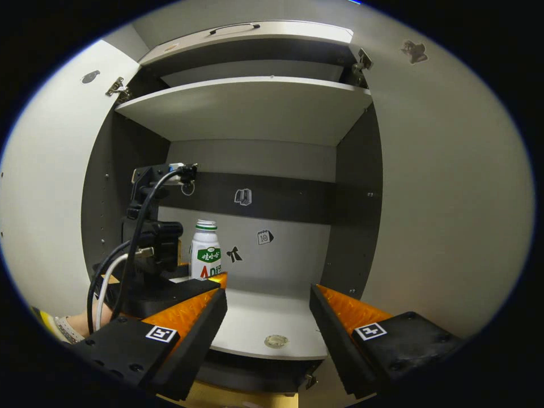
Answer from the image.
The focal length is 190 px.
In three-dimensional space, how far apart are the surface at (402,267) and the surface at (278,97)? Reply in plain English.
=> They're about 30.2 cm apart.
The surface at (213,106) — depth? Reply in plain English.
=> 27.8 cm or so.
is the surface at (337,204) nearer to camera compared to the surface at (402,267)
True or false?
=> False
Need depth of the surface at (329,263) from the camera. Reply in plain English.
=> Around 37.7 cm.
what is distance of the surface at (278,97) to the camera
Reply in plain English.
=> Approximately 24.4 cm.
